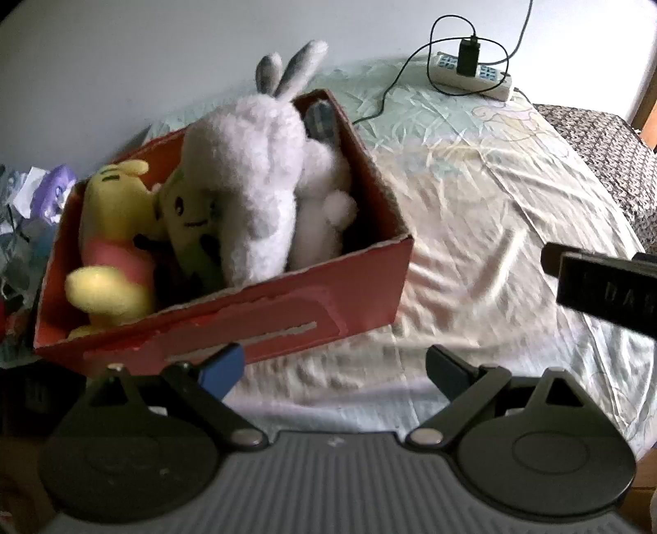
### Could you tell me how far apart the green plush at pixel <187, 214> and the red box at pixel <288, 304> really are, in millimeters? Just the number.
94

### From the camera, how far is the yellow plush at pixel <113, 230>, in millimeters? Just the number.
175

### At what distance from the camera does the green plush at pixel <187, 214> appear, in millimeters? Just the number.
186

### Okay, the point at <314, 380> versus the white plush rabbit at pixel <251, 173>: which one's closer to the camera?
white plush rabbit at pixel <251, 173>

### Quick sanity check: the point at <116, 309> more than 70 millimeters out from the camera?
Yes

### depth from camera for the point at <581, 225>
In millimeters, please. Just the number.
296

